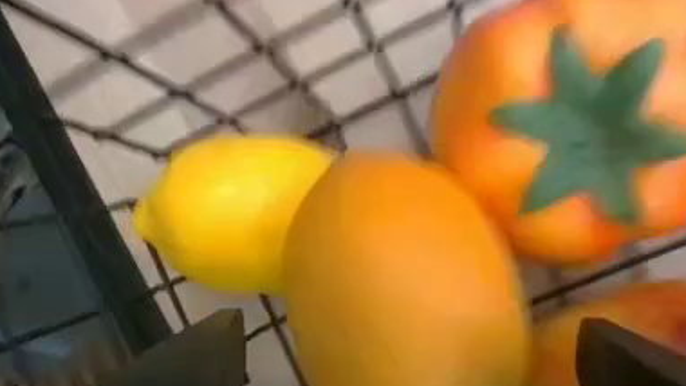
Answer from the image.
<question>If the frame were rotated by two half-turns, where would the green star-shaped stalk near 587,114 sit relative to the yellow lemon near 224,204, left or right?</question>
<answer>right</answer>
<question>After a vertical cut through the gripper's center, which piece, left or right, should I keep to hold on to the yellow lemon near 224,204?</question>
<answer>left</answer>
